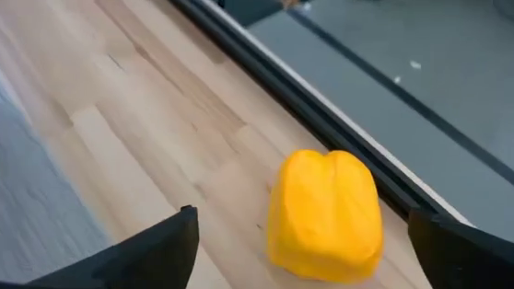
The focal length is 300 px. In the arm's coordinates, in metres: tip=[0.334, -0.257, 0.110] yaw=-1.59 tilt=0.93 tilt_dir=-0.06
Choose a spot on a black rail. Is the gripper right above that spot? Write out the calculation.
Black rail: pixel (292, 87)
Going straight down, the gripper lands at: (288, 281)
Error right in the image: about 0.004 m
Error up in the image: about 0.171 m
Image right, in the arm's axes = (cos(yaw), sin(yaw)) = (cos(-1.59), sin(-1.59)) = (-0.019, -1.000)
Image up, in the arm's axes = (-sin(yaw), cos(yaw)) = (1.000, -0.019)
Move = error right * image right + error up * image up = 0.004 * (-0.019, -1.000) + 0.171 * (1.000, -0.019) = (0.171, -0.007) m
Target = tip + move = (0.334, -0.257) + (0.171, -0.007) = (0.505, -0.264) m
Length of the move = sqrt(0.171^2 + (-0.007)^2) = 0.171 m
Lined up (within 0.02 m)? 0.171 >= 0.02, so no
